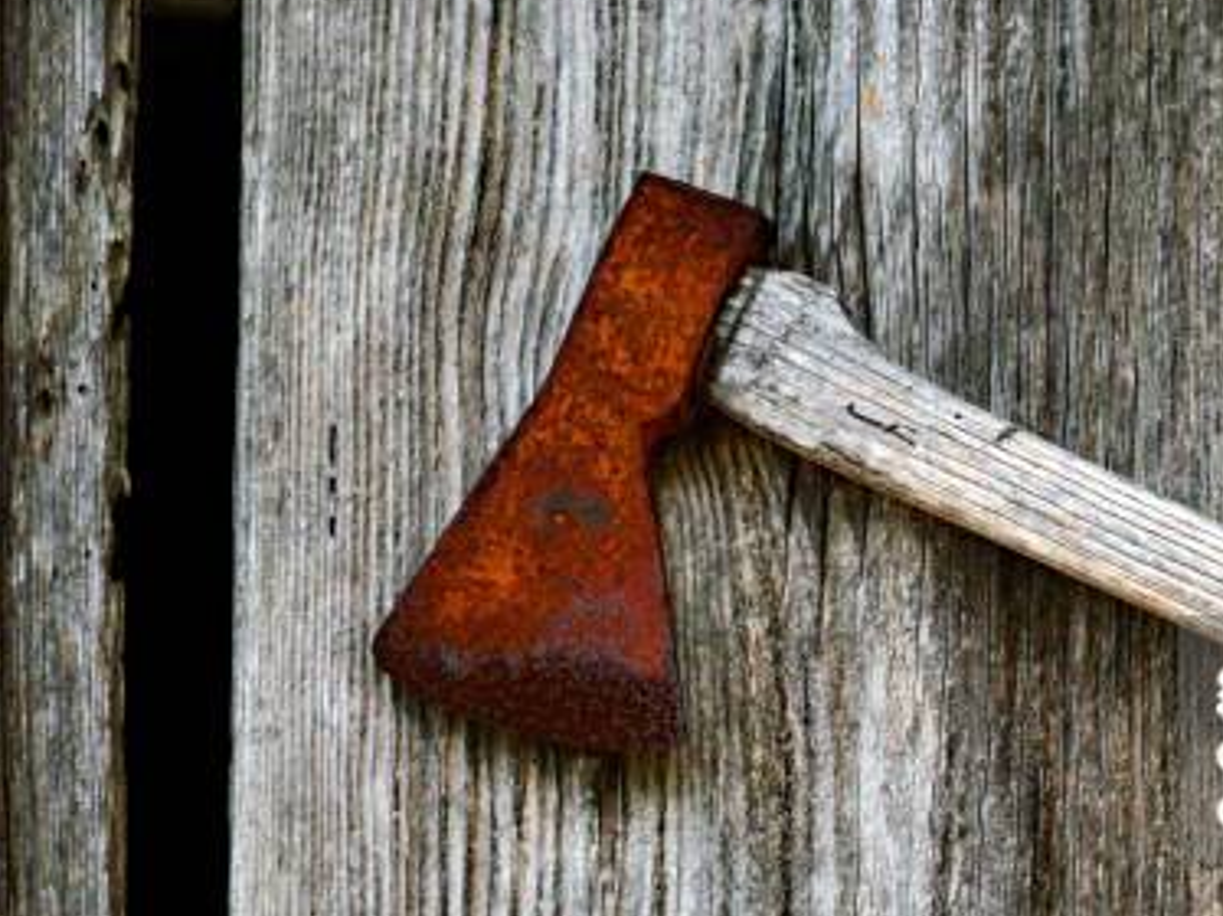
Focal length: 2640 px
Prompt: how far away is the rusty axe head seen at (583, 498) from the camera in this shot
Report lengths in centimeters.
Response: 69.5 cm from the camera.

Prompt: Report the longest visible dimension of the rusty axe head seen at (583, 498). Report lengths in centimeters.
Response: Best guess, 14.7 cm.

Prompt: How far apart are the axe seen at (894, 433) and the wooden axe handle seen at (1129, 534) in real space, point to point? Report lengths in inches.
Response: It's about 2.6 in.

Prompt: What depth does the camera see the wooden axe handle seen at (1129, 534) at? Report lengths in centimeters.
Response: The camera is 67.6 cm from the wooden axe handle seen at (1129, 534).

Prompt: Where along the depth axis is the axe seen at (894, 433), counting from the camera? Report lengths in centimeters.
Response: Looks like 68.5 cm.

